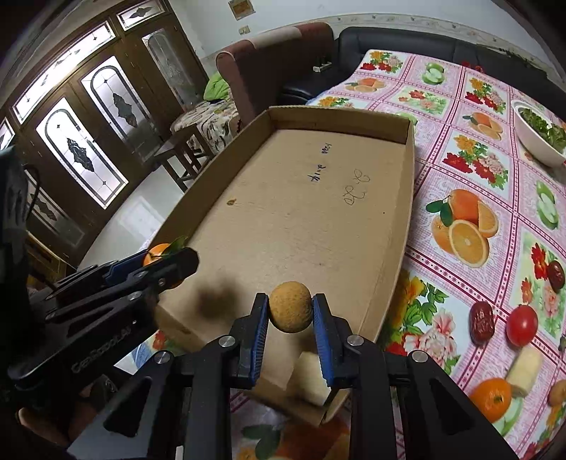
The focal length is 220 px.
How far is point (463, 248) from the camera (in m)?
0.145
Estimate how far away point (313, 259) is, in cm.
17.3
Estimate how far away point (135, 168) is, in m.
2.238
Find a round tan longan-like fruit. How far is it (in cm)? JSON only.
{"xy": [291, 306], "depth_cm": 11.2}
